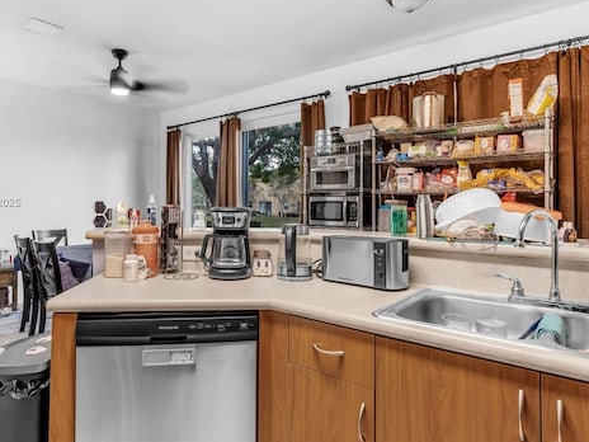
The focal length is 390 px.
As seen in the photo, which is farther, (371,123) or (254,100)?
(254,100)

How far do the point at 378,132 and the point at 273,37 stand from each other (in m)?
1.22

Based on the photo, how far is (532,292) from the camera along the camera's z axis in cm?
155

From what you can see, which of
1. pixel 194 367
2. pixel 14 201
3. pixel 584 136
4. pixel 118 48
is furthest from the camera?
pixel 14 201

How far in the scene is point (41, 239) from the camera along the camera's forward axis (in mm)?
3879

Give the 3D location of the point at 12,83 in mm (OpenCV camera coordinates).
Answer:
(-3235, -1575, 4122)

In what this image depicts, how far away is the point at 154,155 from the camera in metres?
5.74

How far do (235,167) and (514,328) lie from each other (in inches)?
153

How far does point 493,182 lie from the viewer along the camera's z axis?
2.91 m

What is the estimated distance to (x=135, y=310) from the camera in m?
1.34

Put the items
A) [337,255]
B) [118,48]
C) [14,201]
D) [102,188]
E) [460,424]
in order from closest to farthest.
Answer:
[460,424]
[337,255]
[118,48]
[14,201]
[102,188]

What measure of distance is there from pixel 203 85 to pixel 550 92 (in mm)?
3409

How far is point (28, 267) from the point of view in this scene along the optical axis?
10.1 feet

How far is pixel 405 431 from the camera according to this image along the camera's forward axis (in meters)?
1.16

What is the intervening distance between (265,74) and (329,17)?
1386 millimetres

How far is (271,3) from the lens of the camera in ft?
8.79

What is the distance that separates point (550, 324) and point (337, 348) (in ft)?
2.13

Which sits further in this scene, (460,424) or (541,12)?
(541,12)

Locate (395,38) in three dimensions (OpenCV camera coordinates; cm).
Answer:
(85, -156, 333)

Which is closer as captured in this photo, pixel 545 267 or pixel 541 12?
pixel 545 267

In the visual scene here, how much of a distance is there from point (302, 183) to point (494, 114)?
5.54 feet

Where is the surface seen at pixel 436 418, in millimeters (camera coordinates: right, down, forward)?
(379, 534, 1117)

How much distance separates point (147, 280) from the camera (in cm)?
170
